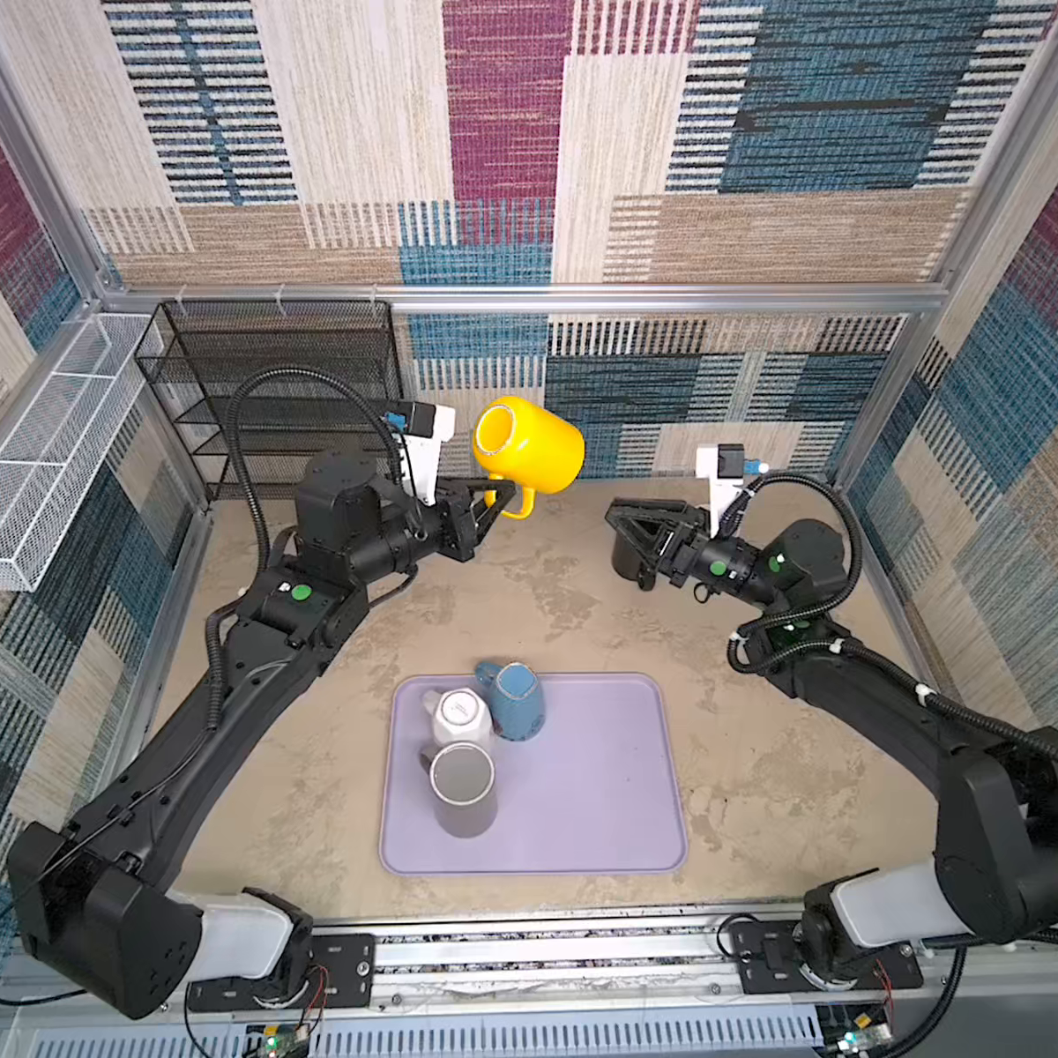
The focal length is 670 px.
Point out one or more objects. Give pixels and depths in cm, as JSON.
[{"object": "white pink mug", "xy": [461, 713], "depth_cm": 83.2}, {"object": "white wire mesh basket", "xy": [5, 533], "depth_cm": 71.6}, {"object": "black wire mesh shelf", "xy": [245, 389], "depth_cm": 53.9}, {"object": "grey mug", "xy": [461, 774], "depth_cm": 78.0}, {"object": "teal dotted floral mug", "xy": [514, 692], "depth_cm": 85.3}]
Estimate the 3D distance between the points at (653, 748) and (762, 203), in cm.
74.2
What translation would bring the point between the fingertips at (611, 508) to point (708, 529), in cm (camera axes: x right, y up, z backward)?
8.9, -2.4, 4.9
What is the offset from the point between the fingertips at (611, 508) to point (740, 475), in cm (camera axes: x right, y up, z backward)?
11.8, 2.9, 5.9
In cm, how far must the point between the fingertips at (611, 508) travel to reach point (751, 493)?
14.2
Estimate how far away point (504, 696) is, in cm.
85.3
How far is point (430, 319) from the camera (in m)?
1.016
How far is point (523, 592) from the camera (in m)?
1.089
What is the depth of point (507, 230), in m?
0.909
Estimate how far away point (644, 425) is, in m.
1.189
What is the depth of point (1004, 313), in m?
0.864
